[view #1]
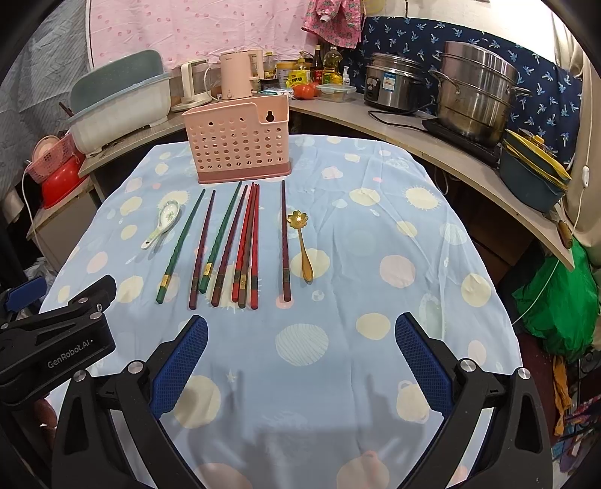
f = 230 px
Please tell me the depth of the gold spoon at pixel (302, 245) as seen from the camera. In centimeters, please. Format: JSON {"estimate_cm": 29.5}
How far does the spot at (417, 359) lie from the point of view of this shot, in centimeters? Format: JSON {"estimate_cm": 8.3}
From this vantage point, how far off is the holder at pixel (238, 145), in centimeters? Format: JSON {"estimate_cm": 36.3}
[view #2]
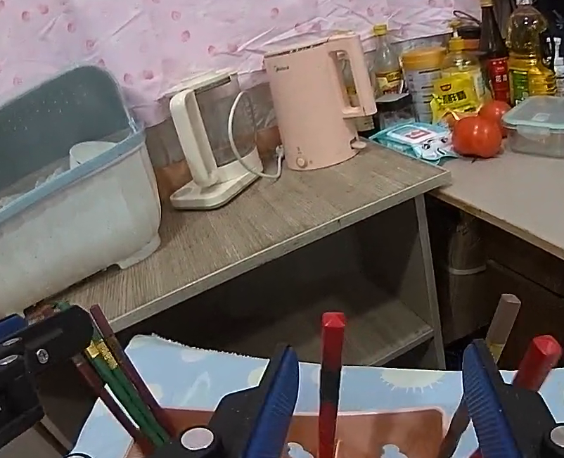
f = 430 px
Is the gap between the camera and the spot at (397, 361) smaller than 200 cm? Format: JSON {"estimate": true}
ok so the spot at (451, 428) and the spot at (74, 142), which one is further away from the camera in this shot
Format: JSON {"estimate": "spot at (74, 142)"}
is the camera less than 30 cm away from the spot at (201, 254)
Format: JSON {"estimate": false}
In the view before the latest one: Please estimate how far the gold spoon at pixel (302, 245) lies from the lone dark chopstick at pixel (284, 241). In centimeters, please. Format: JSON {"estimate_cm": 2.3}
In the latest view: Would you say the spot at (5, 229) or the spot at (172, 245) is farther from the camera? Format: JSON {"estimate": "spot at (172, 245)"}
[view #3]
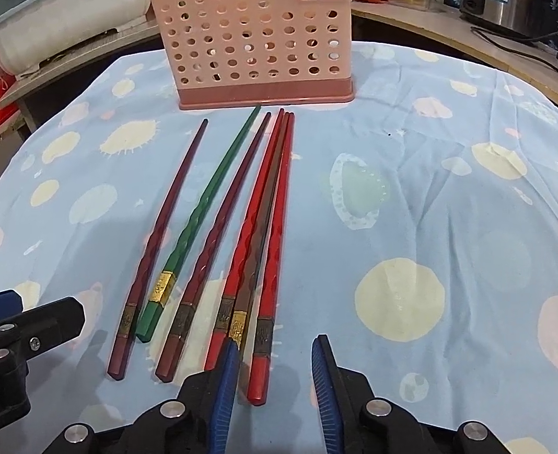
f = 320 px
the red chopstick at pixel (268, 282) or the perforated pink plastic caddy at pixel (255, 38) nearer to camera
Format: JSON {"estimate": "red chopstick"}
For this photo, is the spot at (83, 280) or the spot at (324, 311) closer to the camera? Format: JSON {"estimate": "spot at (324, 311)"}
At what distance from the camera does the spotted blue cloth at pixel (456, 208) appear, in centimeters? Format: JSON {"estimate_cm": 18.3}
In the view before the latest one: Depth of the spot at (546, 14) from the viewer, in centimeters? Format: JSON {"estimate_cm": 90.9}
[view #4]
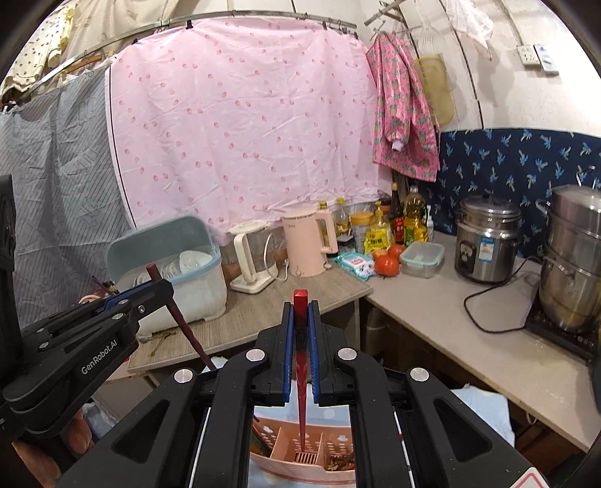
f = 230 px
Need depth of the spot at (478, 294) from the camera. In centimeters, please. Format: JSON {"estimate_cm": 57.0}
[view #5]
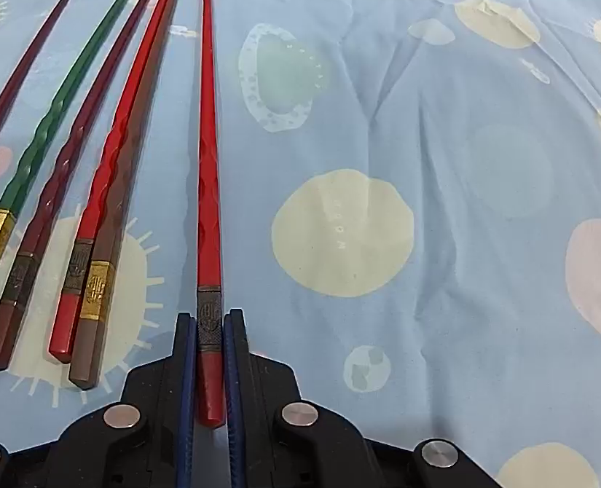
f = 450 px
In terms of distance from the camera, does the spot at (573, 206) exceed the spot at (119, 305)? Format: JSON {"estimate": true}
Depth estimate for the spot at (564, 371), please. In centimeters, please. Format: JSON {"estimate_cm": 12.2}
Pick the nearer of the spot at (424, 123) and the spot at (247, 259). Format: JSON {"estimate": "spot at (247, 259)"}
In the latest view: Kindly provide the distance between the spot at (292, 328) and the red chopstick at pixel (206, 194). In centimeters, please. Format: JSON {"estimate_cm": 5.4}
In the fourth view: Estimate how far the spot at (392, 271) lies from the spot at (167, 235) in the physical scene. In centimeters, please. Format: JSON {"estimate_cm": 79.0}
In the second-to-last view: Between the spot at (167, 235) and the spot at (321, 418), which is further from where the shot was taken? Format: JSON {"estimate": "spot at (167, 235)"}
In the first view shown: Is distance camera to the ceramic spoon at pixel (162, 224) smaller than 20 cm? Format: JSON {"estimate": false}
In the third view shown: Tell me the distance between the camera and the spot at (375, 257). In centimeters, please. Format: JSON {"estimate_cm": 16.7}
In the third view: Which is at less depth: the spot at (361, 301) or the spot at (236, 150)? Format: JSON {"estimate": "spot at (361, 301)"}
